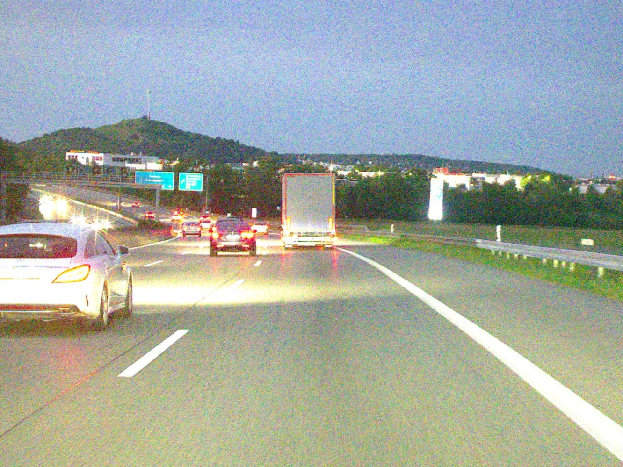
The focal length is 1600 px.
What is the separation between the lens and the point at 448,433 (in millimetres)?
11301

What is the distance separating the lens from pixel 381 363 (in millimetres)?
16633

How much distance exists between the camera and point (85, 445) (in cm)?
1066

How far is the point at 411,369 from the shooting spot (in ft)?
52.5

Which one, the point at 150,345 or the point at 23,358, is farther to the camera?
the point at 150,345

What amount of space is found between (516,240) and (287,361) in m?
36.3

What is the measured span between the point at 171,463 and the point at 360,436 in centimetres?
179

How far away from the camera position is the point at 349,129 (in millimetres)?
77918

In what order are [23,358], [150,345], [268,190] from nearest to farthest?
[23,358] → [150,345] → [268,190]

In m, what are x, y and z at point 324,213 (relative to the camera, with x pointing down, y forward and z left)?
(-0.96, 78.03, -0.62)

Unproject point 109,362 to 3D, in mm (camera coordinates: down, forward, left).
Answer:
(1321, 16568, 2083)

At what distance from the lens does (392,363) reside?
1662 centimetres

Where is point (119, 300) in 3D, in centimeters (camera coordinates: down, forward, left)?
(89, 2135, 255)

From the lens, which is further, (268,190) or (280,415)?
(268,190)

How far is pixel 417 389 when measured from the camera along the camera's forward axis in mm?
14087

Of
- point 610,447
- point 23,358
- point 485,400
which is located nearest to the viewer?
point 610,447

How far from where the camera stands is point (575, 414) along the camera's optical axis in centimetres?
1232

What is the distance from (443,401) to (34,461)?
14.0 feet

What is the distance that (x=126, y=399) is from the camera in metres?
13.3

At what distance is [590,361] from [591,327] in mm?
5141

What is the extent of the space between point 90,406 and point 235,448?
8.64 feet

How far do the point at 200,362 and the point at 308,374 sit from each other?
1.54 meters

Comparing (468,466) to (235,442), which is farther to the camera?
(235,442)
